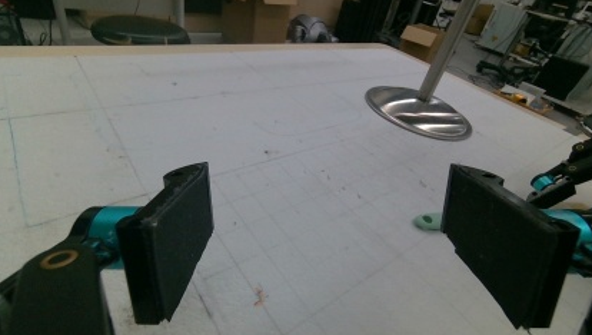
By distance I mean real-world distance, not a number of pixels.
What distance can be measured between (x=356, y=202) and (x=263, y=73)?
0.252 m

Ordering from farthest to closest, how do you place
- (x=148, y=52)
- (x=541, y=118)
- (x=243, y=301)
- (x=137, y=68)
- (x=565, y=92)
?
(x=565, y=92) > (x=541, y=118) > (x=148, y=52) > (x=137, y=68) > (x=243, y=301)

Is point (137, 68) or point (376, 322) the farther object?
point (137, 68)

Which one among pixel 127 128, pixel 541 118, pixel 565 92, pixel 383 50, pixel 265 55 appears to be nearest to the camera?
pixel 127 128

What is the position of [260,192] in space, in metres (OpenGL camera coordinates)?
(-0.026, -0.019, -0.235)

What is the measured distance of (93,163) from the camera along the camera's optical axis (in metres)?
0.224

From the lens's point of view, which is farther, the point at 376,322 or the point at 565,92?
the point at 565,92

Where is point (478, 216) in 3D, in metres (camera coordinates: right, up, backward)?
(0.049, -0.013, -0.083)

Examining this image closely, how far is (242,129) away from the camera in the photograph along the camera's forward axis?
30.0 cm

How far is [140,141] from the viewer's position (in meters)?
0.256

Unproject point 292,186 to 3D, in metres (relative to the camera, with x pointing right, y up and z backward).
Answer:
(-0.003, -0.015, -0.247)

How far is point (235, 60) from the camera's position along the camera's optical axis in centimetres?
44.1

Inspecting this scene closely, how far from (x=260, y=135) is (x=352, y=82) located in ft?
0.742

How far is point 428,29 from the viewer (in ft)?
9.209

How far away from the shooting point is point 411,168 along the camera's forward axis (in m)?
0.304

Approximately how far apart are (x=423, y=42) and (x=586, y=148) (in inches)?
110.99

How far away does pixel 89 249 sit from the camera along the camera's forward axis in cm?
6.3

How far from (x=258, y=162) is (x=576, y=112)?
347.5 centimetres

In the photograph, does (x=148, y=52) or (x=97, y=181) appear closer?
(x=97, y=181)

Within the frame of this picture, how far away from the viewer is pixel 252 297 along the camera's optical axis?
0.551 feet

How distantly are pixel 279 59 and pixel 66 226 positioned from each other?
0.380 m

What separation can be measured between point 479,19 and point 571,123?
2.131m

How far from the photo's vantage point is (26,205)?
0.185 metres
